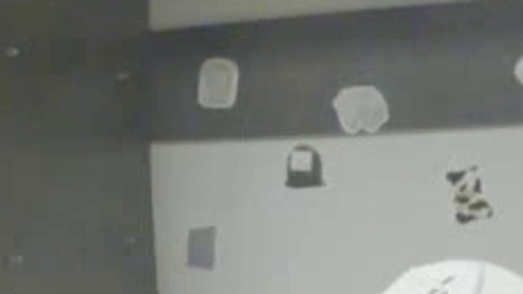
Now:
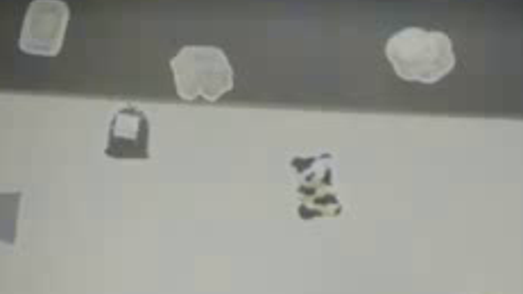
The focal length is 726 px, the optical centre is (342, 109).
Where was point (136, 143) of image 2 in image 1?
[312, 174]
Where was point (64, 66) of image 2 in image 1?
[239, 115]
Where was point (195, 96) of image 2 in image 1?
[357, 129]
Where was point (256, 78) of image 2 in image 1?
[407, 108]
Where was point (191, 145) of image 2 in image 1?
[358, 171]
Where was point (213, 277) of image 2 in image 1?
[390, 280]
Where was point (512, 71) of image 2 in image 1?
out of view
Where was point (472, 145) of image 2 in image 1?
out of view
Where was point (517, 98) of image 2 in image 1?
out of view
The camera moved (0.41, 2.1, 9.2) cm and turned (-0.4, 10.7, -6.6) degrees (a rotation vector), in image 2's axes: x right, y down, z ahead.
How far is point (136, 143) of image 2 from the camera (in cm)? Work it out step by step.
Match in image 1: (312, 174)
Lens distortion: too large to triangulate
Estimated depth ≈ 54.9 cm
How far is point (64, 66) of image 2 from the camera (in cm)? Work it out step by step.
Match in image 1: (239, 115)
Lens distortion: too large to triangulate
Estimated depth ≈ 55.3 cm
